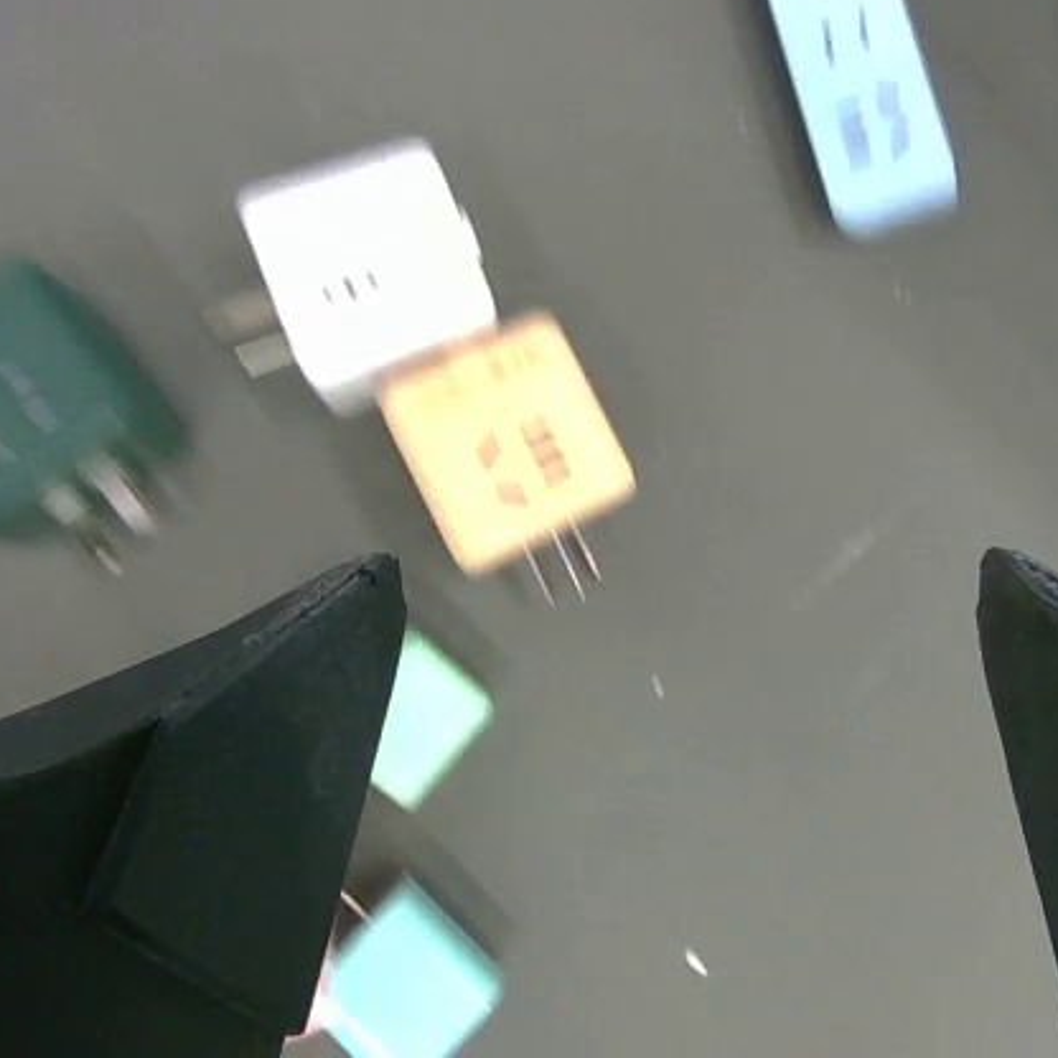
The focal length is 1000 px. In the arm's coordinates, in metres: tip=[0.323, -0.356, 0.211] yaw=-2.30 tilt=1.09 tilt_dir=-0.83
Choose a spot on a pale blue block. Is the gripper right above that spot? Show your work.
Pale blue block: at (438, 713)
Where the gripper would land: (583, 621)
Gap right in the picture ~ -0.045 m
Gap up in the picture ~ -0.028 m
Picture right, in the arm's axes = (cos(yaw), sin(yaw)) = (cos(-2.30), sin(-2.30)) = (-0.666, -0.746)
Picture up, in the arm's axes = (-sin(yaw), cos(yaw)) = (0.746, -0.666)
Move = gap right * picture right + gap up * picture up = -0.045 * (-0.666, -0.746) + (-0.028) * (0.746, -0.666) = (0.009, 0.052) m
Target = tip + move = (0.323, -0.356) + (0.009, 0.052) = (0.332, -0.304) m
Distance to move = sqrt(0.009**2 + 0.052**2) = 0.053 m
Lined up (within 0.02 m)? 0.053 >= 0.02, so no
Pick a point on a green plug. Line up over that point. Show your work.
Green plug: at (8, 398)
Where the gripper would land: (583, 621)
Gap right in the picture ~ -0.158 m
Gap up in the picture ~ 0.056 m
Picture right, in the arm's axes = (cos(yaw), sin(yaw)) = (cos(-2.30), sin(-2.30)) = (-0.666, -0.746)
Picture up, in the arm's axes = (-sin(yaw), cos(yaw)) = (0.746, -0.666)
Move = gap right * picture right + gap up * picture up = -0.158 * (-0.666, -0.746) + 0.056 * (0.746, -0.666) = (0.147, 0.081) m
Target = tip + move = (0.323, -0.356) + (0.147, 0.081) = (0.470, -0.275) m
Distance to move = sqrt(0.147**2 + 0.081**2) = 0.168 m
Lined up before moving (within 0.02 m)? 0.168 >= 0.02, so no
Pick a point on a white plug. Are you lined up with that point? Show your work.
White plug: at (364, 242)
Where the gripper would land: (583, 621)
Gap right in the picture ~ -0.069 m
Gap up in the picture ~ 0.104 m
Picture right, in the arm's axes = (cos(yaw), sin(yaw)) = (cos(-2.30), sin(-2.30)) = (-0.666, -0.746)
Picture up, in the arm's axes = (-sin(yaw), cos(yaw)) = (0.746, -0.666)
Move = gap right * picture right + gap up * picture up = -0.069 * (-0.666, -0.746) + 0.104 * (0.746, -0.666) = (0.124, -0.018) m
Target = tip + move = (0.323, -0.356) + (0.124, -0.018) = (0.447, -0.374) m
Distance to move = sqrt(0.124**2 + (-0.018)**2) = 0.125 m
Lined up (within 0.02 m)? 0.125 >= 0.02, so no
